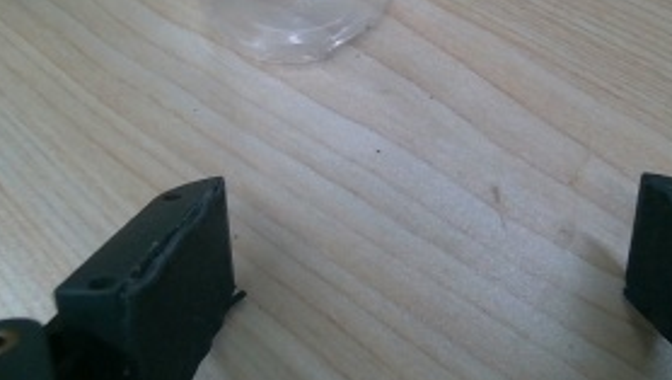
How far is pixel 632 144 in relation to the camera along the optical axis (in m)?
0.113

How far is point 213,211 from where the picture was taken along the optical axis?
8.4 centimetres

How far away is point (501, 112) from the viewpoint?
11.9 centimetres

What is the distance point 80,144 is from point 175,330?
0.071 m

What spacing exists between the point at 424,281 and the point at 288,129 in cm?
4.7

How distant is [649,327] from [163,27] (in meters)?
0.132

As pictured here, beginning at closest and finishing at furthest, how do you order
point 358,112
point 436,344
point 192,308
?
1. point 192,308
2. point 436,344
3. point 358,112

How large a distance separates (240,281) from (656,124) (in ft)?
0.323

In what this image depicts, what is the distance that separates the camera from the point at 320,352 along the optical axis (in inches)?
3.90

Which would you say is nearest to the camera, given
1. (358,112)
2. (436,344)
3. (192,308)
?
(192,308)

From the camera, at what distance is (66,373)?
0.060 metres

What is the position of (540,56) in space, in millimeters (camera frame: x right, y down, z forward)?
(51, -33, 126)

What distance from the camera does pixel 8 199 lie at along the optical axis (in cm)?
11.9

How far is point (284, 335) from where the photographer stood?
0.101 metres

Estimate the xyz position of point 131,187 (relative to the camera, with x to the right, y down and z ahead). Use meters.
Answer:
(-0.044, -0.001, 0.118)

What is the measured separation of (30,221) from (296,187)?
5.6 cm

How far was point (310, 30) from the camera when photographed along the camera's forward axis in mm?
125

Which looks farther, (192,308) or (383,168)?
(383,168)

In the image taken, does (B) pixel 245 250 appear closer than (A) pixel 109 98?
Yes

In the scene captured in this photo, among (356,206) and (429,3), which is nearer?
(356,206)

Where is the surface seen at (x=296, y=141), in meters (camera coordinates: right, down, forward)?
(-0.009, -0.011, 0.120)

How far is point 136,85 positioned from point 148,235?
0.232ft

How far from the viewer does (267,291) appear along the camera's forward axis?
0.105 m
